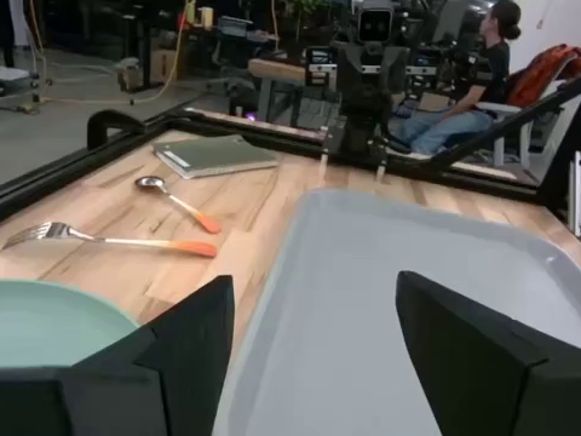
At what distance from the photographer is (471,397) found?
0.072 metres

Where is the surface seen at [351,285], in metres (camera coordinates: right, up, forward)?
(0.064, -0.071, 0.413)

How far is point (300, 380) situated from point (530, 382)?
0.847 feet

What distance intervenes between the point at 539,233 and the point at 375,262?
0.336 m

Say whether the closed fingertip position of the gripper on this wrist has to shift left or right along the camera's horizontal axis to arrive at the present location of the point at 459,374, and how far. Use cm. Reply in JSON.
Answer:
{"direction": "right", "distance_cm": 2.6}

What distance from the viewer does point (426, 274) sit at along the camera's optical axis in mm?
457

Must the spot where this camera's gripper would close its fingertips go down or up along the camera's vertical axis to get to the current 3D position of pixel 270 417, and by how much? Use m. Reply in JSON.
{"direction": "down", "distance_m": 0.115}

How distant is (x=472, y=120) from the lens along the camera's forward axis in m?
2.022

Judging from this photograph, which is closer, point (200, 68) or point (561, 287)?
point (561, 287)

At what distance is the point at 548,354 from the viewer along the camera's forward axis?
63 millimetres

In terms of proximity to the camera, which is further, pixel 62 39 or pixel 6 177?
pixel 62 39

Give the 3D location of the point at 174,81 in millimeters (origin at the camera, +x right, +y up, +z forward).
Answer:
(-1485, 1744, 4987)

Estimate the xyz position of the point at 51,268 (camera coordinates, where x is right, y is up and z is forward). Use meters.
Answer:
(-0.223, -0.047, 0.356)

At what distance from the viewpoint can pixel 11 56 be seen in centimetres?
389.2

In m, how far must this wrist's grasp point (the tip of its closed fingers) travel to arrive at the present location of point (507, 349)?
0.054

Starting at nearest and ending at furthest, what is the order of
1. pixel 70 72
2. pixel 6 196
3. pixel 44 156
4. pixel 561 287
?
pixel 6 196
pixel 561 287
pixel 44 156
pixel 70 72

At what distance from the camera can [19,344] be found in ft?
0.916

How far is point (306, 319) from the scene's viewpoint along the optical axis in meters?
0.355

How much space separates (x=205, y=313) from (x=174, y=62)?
5377mm

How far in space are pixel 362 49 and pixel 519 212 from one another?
0.405m

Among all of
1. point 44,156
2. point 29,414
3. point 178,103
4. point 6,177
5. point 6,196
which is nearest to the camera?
point 29,414

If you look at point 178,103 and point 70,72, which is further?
point 70,72

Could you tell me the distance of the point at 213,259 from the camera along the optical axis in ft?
1.347

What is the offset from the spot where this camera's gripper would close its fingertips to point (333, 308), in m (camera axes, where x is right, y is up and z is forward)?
(0.034, -0.066, 0.266)

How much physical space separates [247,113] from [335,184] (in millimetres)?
2315

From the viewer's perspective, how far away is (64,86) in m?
4.103

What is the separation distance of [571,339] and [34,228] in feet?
1.800
